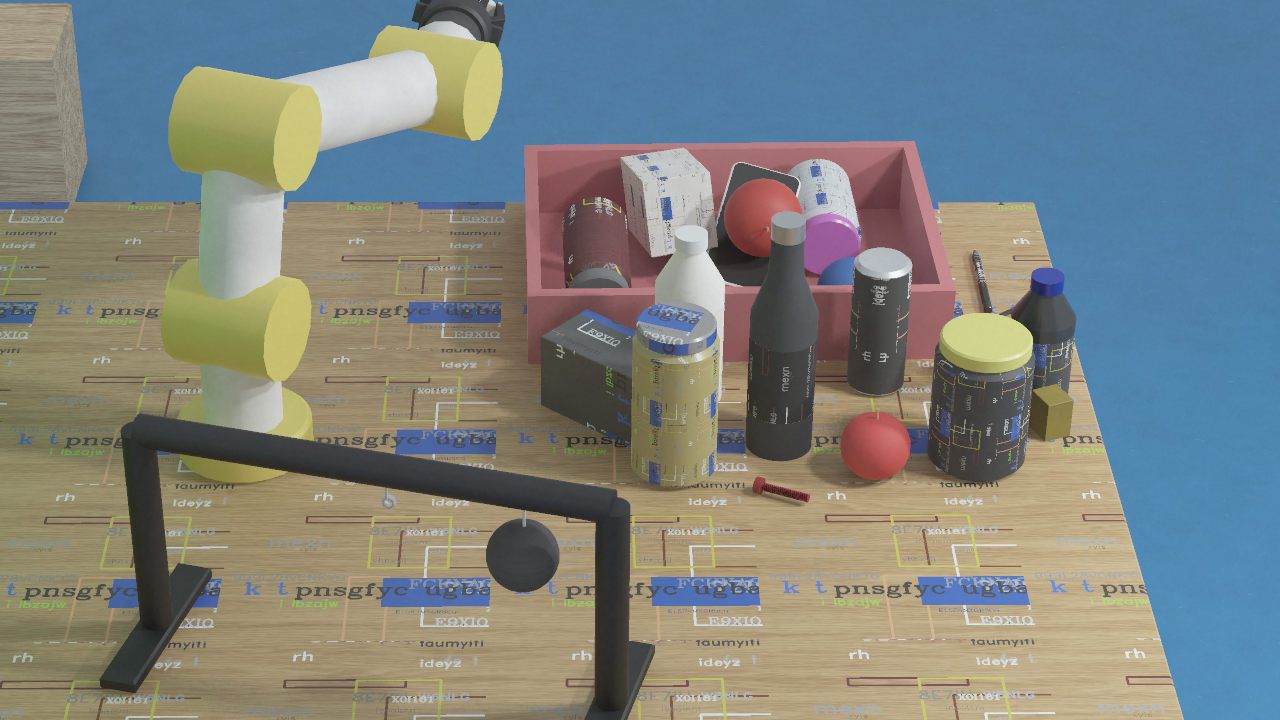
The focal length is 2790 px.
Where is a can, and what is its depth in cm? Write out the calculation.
Location: (879, 321)
Endpoints: (874, 396), (884, 248)
Apparent size = sqrt((884 - 874)**2 + (396 - 248)**2) = 148 px
Physical size ~ 14.0 cm
Depth = focal length * physical size / apparent size = 2790 * 14.0 / 148 = 263.9 cm
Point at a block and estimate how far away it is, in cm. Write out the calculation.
Location: (1051, 412)
Endpoints: (1047, 440), (1054, 384)
Apparent size = sqrt((1054 - 1047)**2 + (440 - 384)**2) = 56 px
Physical size ~ 5.2 cm
Depth = focal length * physical size / apparent size = 2790 * 5.2 / 56 = 259.1 cm
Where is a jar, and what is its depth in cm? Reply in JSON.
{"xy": [827, 214], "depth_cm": 274.0}
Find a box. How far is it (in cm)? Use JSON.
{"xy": [667, 198], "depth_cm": 271.1}
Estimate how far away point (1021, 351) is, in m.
2.418
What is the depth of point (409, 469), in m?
2.115
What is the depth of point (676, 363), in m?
2.385
